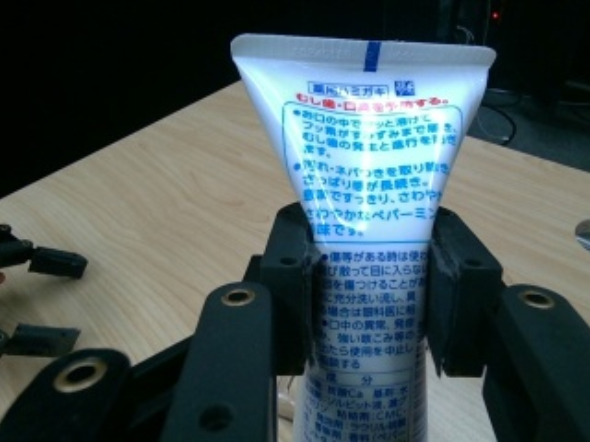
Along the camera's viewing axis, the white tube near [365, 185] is 8.6 cm out.
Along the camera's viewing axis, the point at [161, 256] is 38.1 cm out.
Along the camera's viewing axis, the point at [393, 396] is 8.6 cm out.
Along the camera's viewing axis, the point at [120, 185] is 47.9 cm out.
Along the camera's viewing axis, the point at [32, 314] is 35.4 cm out.
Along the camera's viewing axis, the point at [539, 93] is 147.9 cm out.
